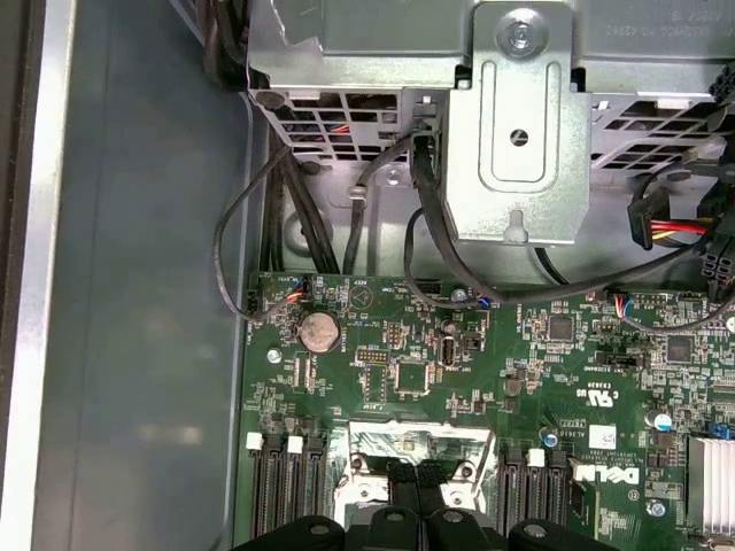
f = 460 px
Q: i need the depth for pixel (x=575, y=71)
(in mm)
A: approx. 158 mm
Q: depth of pixel (x=35, y=118)
(in mm)
A: approx. 95 mm
Q: Depth estimate for pixel (x=177, y=265), please. (in mm)
A: approx. 171 mm
Q: Depth reading at pixel (x=176, y=35), in mm?
A: approx. 161 mm
Q: distance pixel (x=165, y=507) and pixel (x=176, y=35)
(in mm)
A: approx. 174 mm
Q: How much farther from the camera is pixel (x=341, y=264) than pixel (x=165, y=507), in mm?
A: approx. 85 mm
